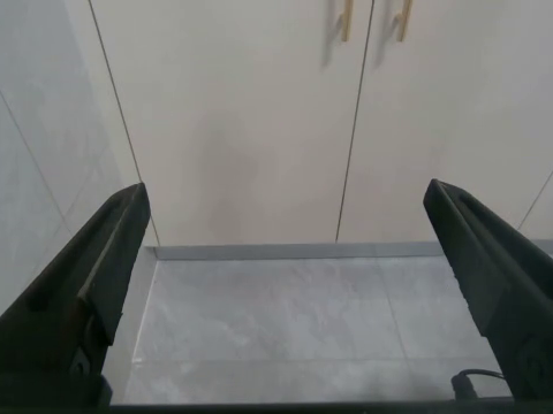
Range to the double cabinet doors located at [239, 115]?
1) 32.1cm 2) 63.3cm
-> 2) 63.3cm
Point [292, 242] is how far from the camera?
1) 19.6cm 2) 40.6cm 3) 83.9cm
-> 3) 83.9cm
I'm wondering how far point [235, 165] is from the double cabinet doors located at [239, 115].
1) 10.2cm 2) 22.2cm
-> 1) 10.2cm
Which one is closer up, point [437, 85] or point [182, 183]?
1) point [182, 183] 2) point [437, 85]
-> 2) point [437, 85]
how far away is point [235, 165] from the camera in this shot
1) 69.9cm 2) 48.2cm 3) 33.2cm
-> 1) 69.9cm
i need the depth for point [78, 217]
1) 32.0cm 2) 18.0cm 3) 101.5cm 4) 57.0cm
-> 4) 57.0cm
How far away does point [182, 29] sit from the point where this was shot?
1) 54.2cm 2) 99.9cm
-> 1) 54.2cm
